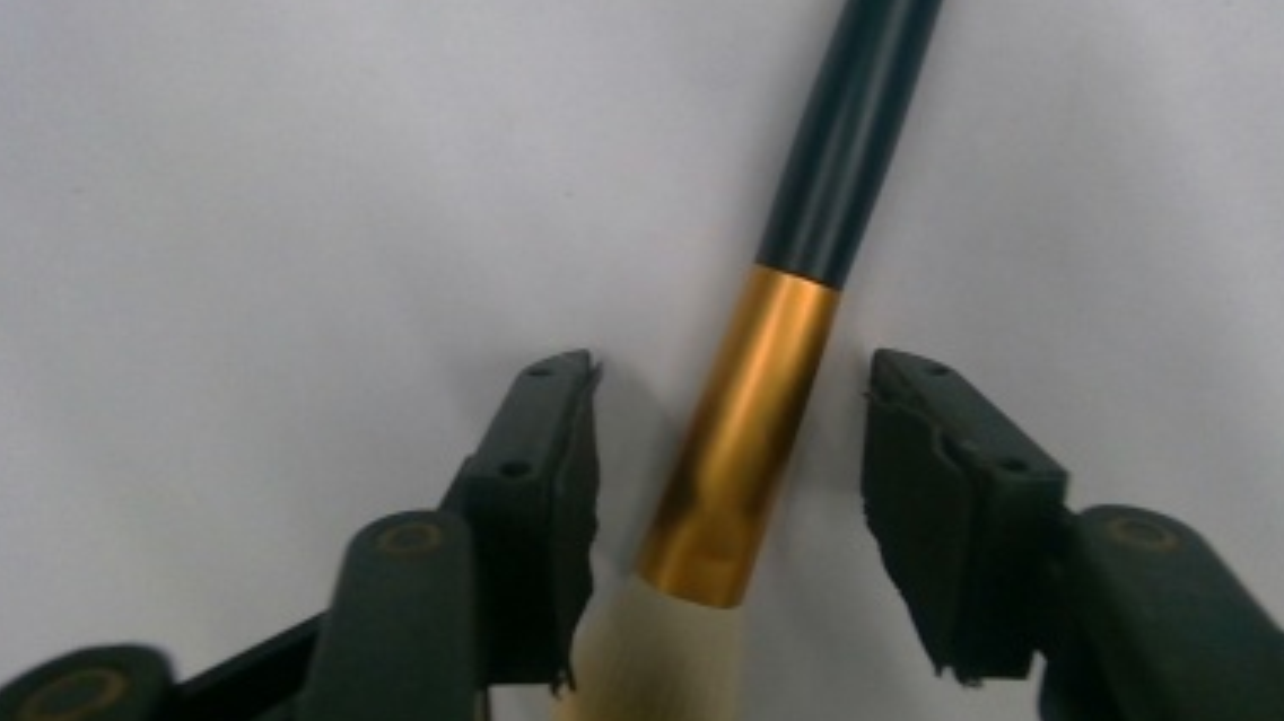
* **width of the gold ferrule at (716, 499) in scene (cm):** 1.3
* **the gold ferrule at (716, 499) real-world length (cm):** 4.6
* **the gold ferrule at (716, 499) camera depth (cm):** 9.9
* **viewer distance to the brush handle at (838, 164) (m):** 0.095
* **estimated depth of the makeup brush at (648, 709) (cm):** 10.2
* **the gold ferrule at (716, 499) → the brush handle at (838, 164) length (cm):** 4.7
